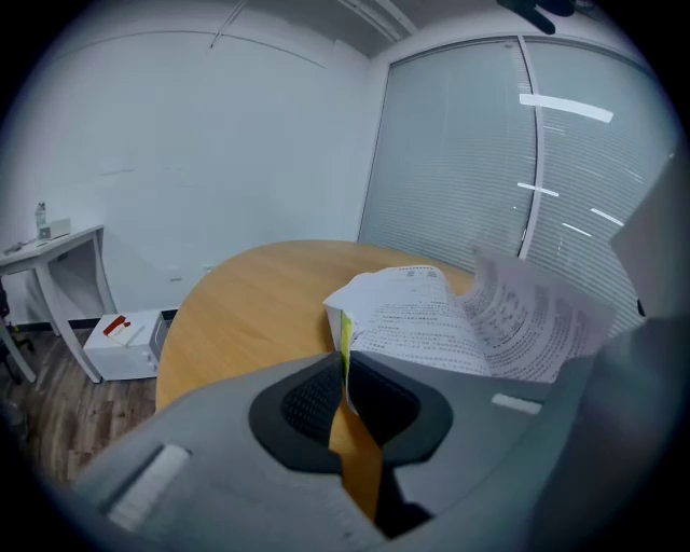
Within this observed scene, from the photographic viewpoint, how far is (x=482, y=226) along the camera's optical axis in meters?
0.674

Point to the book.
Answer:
(431,319)

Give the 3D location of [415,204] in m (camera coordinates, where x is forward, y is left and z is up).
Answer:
(0.952, -0.455, 0.449)

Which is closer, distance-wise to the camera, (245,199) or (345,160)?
(245,199)

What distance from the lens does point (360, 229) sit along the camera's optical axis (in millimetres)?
1344

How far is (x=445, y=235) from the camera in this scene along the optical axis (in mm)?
833

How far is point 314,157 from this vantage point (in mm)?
1079

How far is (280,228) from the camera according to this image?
115.1cm

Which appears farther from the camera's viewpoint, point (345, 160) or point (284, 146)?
point (345, 160)

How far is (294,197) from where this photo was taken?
112.2 centimetres

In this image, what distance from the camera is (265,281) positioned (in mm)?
269

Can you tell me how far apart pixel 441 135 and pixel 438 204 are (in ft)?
1.519

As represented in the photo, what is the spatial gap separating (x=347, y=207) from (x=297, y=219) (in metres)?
0.450

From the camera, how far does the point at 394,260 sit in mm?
579

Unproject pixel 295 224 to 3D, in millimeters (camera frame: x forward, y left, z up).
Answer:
(1198, 381, 380)

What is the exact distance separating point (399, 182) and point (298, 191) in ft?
2.426

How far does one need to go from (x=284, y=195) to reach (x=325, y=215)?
0.358 m

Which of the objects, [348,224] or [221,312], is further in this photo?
[348,224]
